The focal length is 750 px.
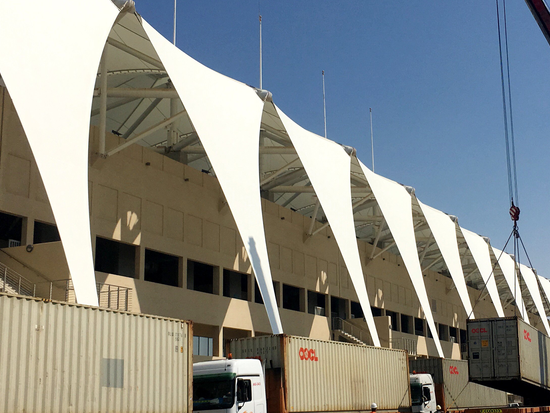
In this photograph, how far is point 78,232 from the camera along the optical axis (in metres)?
21.8

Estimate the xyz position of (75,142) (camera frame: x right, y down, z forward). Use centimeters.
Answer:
(-585, -188, 2294)

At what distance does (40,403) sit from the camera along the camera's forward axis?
50.0 ft

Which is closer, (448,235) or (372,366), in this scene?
(372,366)

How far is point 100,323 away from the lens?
16968 mm

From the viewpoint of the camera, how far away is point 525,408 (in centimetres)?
2953

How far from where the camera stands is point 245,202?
30.7m

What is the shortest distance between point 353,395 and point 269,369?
497 cm

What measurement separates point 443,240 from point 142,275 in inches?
1093

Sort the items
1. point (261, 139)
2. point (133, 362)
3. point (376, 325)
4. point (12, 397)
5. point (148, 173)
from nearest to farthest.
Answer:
1. point (12, 397)
2. point (133, 362)
3. point (148, 173)
4. point (261, 139)
5. point (376, 325)

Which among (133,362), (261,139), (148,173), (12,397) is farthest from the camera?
(261,139)

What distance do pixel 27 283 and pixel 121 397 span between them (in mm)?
11316

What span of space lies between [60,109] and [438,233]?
3546 cm

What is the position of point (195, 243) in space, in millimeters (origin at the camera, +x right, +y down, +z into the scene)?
(-3664, 1717, 35659)

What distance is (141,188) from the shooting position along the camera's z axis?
3302cm

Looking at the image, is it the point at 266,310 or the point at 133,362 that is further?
the point at 266,310

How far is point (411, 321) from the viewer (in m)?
60.3

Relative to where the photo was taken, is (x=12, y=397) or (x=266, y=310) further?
(x=266, y=310)

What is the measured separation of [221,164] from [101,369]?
14051mm

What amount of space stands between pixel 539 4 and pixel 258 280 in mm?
16810

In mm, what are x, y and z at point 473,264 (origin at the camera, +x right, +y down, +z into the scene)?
(19454, 5649, 72354)

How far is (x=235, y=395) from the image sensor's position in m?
21.8

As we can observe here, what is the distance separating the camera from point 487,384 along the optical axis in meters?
30.2
